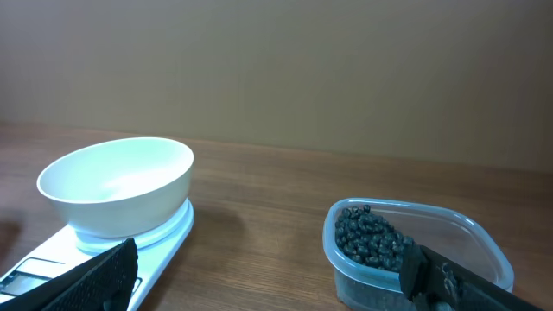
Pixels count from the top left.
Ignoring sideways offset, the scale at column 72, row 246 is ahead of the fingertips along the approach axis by 17 cm.
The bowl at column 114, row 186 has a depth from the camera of 39 cm.
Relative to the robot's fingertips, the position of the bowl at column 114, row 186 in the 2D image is higher.
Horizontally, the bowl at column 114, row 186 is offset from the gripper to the left.
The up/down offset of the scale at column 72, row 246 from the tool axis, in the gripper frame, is 16 cm down.
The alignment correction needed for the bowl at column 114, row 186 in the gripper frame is 23 cm left and 13 cm down.
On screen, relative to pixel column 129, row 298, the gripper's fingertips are higher.
